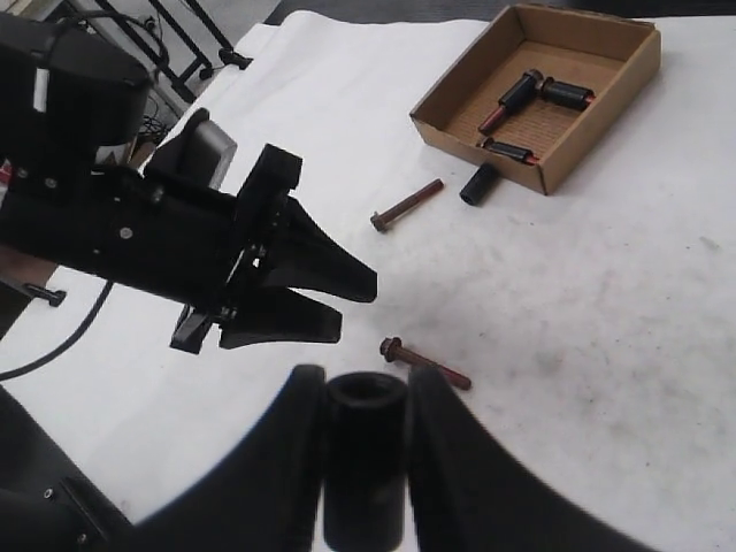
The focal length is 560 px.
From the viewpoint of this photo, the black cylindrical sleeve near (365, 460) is 104 mm away.
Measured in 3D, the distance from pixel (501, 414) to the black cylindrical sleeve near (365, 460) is 301 mm.
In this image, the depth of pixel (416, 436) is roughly 102 mm.
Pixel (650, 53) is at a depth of 456 mm.
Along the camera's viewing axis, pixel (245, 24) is 2514 mm out.
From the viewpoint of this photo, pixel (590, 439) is 350 mm away.
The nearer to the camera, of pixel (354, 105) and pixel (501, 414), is pixel (501, 414).
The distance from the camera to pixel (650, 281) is 388 mm.
